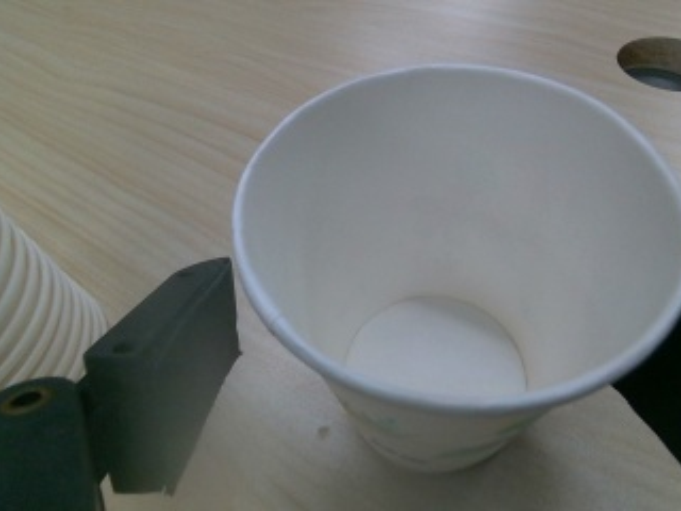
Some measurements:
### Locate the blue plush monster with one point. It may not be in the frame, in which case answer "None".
None

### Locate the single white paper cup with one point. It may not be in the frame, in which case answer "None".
(464, 267)

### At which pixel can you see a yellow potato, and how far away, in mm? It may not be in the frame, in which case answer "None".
None

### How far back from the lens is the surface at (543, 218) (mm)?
About 89 millimetres.

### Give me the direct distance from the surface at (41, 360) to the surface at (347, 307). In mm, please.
About 85 millimetres.

